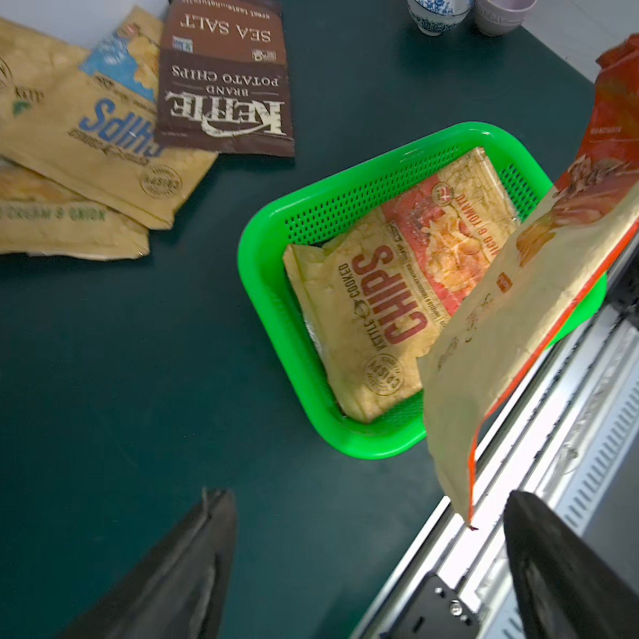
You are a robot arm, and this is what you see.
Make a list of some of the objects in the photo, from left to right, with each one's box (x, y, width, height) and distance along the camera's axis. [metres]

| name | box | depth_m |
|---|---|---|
| green plastic basket | [238, 122, 367, 337] | 0.396 |
| tan chip bag | [284, 148, 233, 275] | 0.404 |

